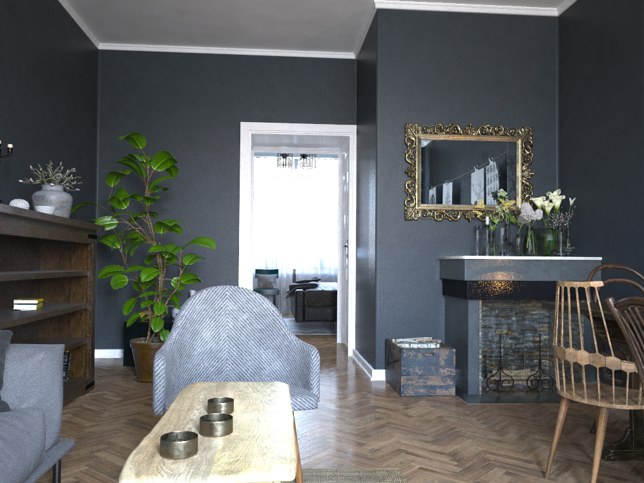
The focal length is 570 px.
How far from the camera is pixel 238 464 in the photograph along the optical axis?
1040mm

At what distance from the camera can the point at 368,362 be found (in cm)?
480

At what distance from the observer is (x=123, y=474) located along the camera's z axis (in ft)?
3.28

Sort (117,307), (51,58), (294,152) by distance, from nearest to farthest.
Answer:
1. (51,58)
2. (117,307)
3. (294,152)

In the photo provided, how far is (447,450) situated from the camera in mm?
2793

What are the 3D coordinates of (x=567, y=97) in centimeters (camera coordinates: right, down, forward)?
(194, -114, 455)

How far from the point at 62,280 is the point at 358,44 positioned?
132 inches

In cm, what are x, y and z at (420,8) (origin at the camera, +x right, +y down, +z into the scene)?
(78, -187, 461)

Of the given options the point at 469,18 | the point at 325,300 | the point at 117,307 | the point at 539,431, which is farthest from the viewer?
the point at 325,300

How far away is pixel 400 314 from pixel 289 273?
225 inches

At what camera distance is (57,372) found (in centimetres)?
212

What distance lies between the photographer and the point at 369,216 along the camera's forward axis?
4.82m

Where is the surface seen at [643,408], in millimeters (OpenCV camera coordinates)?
(1243, 645, 2208)

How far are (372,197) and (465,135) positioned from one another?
0.89 m

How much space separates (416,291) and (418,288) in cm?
3

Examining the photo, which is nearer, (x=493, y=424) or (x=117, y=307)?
(x=493, y=424)

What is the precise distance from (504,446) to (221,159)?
3.78 meters

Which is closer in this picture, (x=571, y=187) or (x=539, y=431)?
(x=539, y=431)

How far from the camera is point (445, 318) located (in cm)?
454

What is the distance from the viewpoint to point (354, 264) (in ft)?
18.4

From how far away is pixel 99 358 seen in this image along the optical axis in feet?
17.5

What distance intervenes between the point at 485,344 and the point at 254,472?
150 inches

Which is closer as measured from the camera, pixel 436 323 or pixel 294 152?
pixel 436 323
